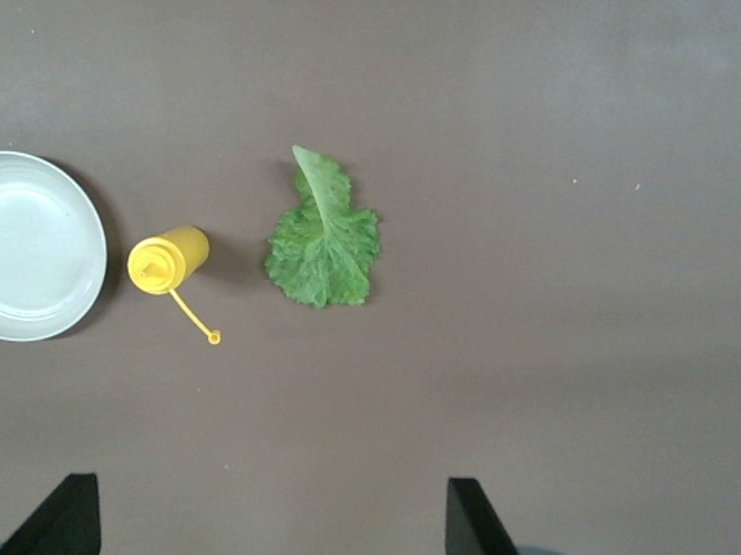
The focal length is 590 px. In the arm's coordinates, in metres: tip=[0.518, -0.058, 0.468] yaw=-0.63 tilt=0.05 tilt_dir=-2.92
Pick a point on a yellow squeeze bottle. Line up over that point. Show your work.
Yellow squeeze bottle: at (169, 257)
Spot straight below the gripper: (317, 266)
Gap right in the picture ≈ -0.117 m
Gap up in the picture ≈ 0.026 m
Picture right, in the arm's axes = (cos(yaw), sin(yaw)) = (cos(-0.63), sin(-0.63)) = (0.808, -0.589)
Picture up, in the arm's axes = (-sin(yaw), cos(yaw)) = (0.589, 0.808)
Move = gap right × picture right + gap up × picture up = -0.117 × (0.808, -0.589) + 0.026 × (0.589, 0.808) = (-0.079, 0.090) m
Goal = tip + move = (0.518, -0.058) + (-0.079, 0.090) = (0.439, 0.032) m
Distance to move = √((-0.079)² + 0.090²) = 0.120 m
Already lined up (within 0.02 m)? 0.120 ≥ 0.02, so no
